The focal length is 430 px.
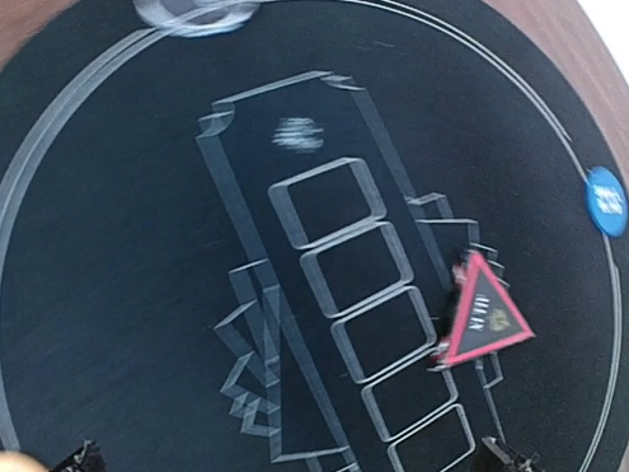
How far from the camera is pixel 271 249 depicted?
0.199 m

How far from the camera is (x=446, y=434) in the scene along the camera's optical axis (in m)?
0.210

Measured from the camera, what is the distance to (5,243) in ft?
0.539

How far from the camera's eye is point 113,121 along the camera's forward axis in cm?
18.7

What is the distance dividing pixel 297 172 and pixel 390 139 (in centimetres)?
5.6

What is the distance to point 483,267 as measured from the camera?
0.219 metres

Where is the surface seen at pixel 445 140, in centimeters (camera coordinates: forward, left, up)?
(23.6, -7.5, 5.4)

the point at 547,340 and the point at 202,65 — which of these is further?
the point at 547,340

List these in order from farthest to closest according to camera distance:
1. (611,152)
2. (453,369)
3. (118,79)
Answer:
(611,152) → (453,369) → (118,79)

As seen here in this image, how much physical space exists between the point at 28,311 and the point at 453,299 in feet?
0.694

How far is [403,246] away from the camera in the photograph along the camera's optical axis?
21.8 centimetres

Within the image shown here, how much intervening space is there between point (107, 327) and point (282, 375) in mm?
83

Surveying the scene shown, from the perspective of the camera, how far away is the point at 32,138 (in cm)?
17.5

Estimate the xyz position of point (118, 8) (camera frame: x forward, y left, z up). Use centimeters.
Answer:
(19.6, 10.5, 12.5)

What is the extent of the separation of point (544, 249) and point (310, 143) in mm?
160

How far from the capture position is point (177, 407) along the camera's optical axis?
0.577 feet

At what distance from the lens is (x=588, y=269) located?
25.7 centimetres

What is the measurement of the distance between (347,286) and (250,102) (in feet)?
0.337

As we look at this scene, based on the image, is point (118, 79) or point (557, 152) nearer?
point (118, 79)

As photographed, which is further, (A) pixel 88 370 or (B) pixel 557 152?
(B) pixel 557 152

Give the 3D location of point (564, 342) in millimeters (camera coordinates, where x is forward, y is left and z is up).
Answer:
(242, -163, -67)

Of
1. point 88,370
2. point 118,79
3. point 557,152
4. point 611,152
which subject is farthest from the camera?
point 611,152

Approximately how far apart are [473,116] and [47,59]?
0.244 metres
